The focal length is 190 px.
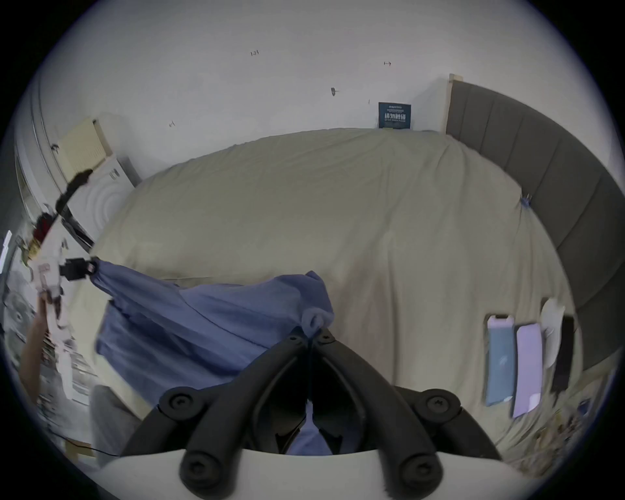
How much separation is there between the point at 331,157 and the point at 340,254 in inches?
14.81

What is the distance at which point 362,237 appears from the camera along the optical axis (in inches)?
12.71

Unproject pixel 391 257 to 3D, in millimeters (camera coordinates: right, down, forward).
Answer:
(130, 13, 289)

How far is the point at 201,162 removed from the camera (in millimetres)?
761

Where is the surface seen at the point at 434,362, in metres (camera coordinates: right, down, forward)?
(0.164, 0.151, 0.183)

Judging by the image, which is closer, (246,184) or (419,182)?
(419,182)

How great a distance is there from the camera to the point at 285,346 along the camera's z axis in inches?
3.36

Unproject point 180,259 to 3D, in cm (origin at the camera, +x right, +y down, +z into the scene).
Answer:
(-30.7, 2.3, 35.8)

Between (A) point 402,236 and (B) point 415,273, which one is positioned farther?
(A) point 402,236

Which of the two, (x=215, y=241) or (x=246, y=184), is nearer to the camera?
(x=215, y=241)

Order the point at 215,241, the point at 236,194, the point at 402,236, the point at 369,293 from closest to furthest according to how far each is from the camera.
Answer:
the point at 369,293 → the point at 402,236 → the point at 215,241 → the point at 236,194

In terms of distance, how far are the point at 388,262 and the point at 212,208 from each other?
17.88 inches

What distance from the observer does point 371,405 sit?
4.4 centimetres

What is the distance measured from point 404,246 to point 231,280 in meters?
0.309

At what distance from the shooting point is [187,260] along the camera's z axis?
0.352 meters

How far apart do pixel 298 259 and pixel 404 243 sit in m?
0.190

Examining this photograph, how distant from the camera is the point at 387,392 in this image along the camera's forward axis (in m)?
0.048

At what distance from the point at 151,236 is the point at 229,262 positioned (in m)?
0.377

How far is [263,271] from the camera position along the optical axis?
31.0 cm

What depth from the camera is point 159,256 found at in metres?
0.378

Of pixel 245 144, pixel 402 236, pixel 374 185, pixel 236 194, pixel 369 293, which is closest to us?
pixel 369 293

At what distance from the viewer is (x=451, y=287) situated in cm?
23.7

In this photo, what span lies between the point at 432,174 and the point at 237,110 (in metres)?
0.980
